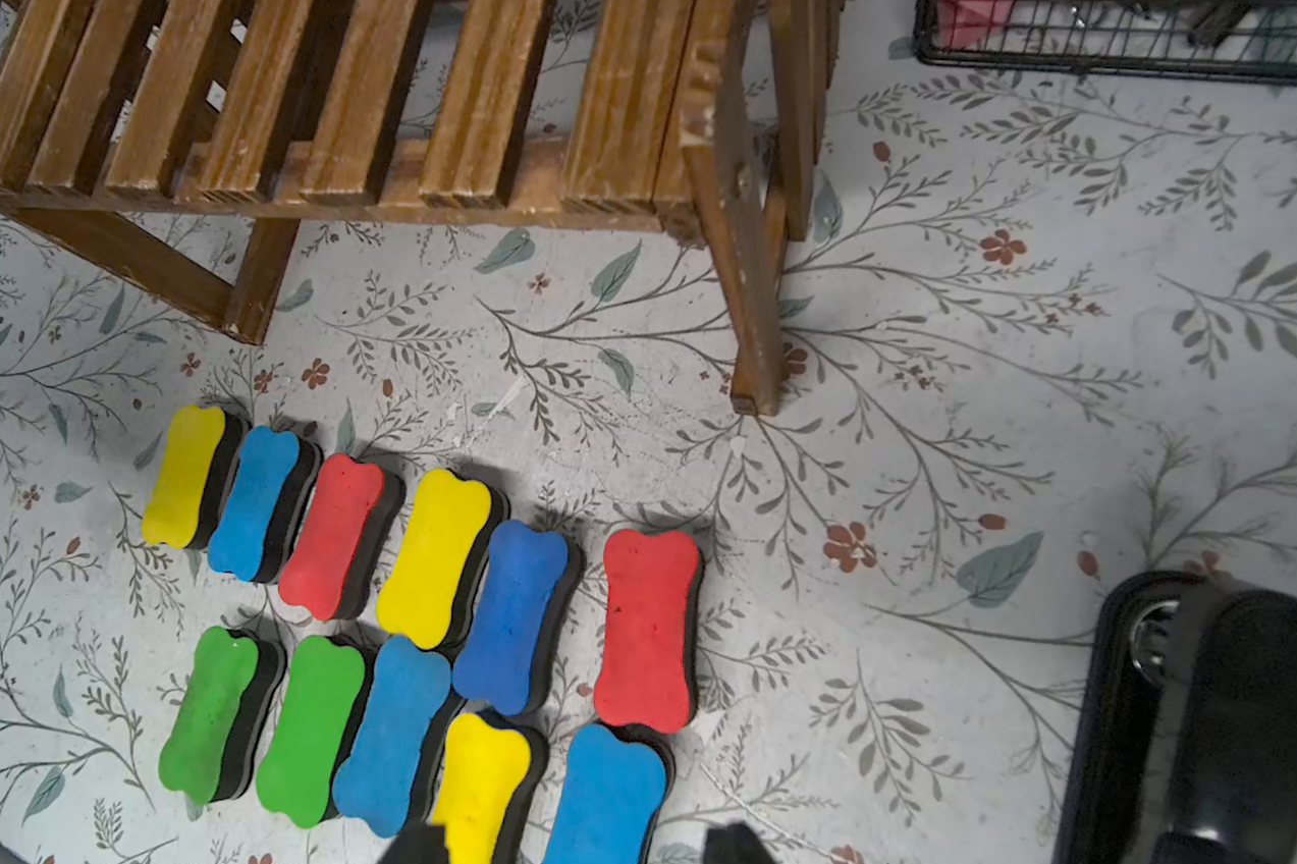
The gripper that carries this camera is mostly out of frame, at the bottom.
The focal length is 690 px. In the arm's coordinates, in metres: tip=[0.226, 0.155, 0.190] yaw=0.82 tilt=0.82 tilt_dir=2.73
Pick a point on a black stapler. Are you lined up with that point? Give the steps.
Black stapler: pixel (1188, 820)
Where the gripper would land if lowered straight down: (742, 755)
Error right in the image ≈ 0.118 m
Error up in the image ≈ -0.006 m
Image right, in the arm's axes = (cos(yaw), sin(yaw)) = (cos(0.82), sin(0.82)) = (0.682, 0.731)
Image up, in the arm's axes = (-sin(yaw), cos(yaw)) = (-0.731, 0.682)
Move = error right · image right + error up · image up = 0.118 · (0.682, 0.731) + (-0.006) · (-0.731, 0.682) = (0.085, 0.082) m
New position = tip + move = (0.226, 0.155) + (0.085, 0.082) = (0.311, 0.237) m
Distance to move = √(0.085² + 0.082²) = 0.118 m
Lined up (within 0.02 m)? 0.118 ≥ 0.02, so no
